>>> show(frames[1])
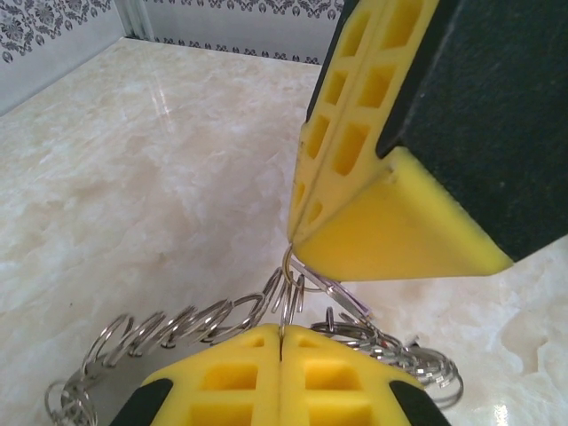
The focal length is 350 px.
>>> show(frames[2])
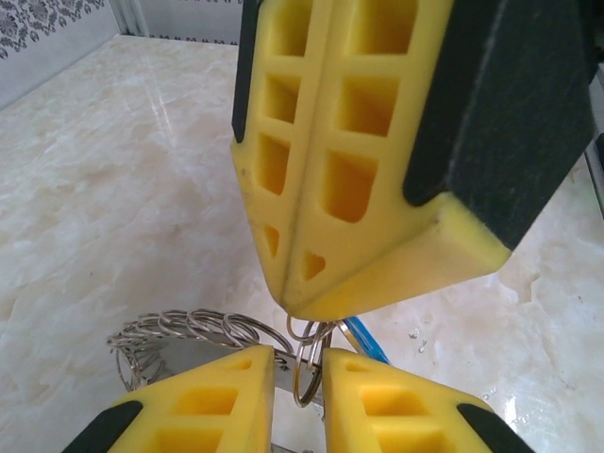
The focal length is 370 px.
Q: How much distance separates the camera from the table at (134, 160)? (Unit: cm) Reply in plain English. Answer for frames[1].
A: The z-distance from the camera to the table at (134, 160) is 39.6 centimeters.
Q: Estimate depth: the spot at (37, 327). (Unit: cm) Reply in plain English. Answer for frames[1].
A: The spot at (37, 327) has a depth from the camera of 26.7 centimeters.
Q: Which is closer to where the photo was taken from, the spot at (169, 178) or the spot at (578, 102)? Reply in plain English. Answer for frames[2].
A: Between the spot at (169, 178) and the spot at (578, 102), the one more in the foreground is the spot at (578, 102).
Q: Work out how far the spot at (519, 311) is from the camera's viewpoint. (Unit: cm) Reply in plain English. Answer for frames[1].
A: Seen from the camera, the spot at (519, 311) lies at a depth of 25.9 centimeters.
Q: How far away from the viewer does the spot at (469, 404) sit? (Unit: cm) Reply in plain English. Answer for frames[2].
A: The depth of the spot at (469, 404) is 6.5 centimeters.
